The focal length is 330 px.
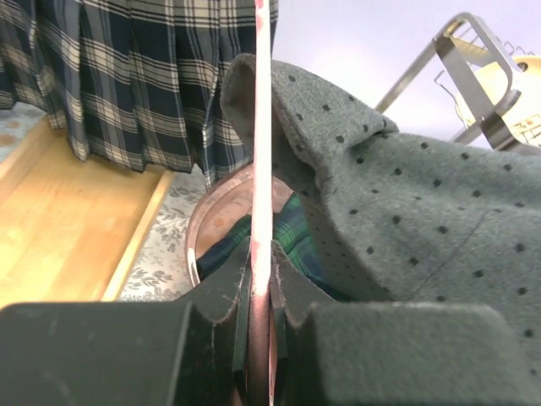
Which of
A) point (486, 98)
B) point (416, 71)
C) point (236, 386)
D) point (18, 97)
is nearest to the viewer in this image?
point (236, 386)

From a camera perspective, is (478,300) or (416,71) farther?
(416,71)

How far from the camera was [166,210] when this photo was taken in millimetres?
613

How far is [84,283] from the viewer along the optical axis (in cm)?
49.1

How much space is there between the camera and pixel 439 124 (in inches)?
39.25

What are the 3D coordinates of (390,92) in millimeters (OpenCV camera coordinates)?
(251, -224, 650)

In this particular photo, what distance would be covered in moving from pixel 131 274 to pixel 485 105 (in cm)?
58.6

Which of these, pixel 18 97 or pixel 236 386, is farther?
pixel 18 97

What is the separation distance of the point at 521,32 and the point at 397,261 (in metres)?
0.90

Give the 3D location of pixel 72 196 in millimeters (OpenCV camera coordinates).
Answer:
(-322, -16, 553)

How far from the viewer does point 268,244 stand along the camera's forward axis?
108mm

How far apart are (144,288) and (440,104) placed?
2.955 feet

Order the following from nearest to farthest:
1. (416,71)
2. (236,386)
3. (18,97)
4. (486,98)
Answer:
(236,386)
(486,98)
(18,97)
(416,71)

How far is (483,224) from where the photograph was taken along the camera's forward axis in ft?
0.54

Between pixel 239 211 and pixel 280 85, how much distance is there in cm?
43.9

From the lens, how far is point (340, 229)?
0.563 feet

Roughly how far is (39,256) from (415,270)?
524 millimetres

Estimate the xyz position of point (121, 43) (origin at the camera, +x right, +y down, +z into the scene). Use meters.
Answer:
(-0.175, -0.199, 0.402)

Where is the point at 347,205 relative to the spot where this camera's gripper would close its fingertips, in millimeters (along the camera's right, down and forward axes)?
(45, -18, 24)

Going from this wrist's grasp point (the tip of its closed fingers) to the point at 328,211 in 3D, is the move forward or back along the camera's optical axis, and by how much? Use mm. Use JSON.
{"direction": "forward", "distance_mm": 22}

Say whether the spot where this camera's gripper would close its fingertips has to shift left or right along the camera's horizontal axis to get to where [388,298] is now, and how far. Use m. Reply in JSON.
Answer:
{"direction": "right", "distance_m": 0.065}

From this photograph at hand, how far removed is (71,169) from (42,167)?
0.04 meters

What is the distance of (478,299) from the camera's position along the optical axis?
0.16 meters

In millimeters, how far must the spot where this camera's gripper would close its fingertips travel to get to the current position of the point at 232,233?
382

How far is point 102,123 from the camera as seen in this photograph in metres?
0.51

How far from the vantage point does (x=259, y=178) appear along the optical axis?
0.385ft

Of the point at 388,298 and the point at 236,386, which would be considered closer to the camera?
the point at 236,386
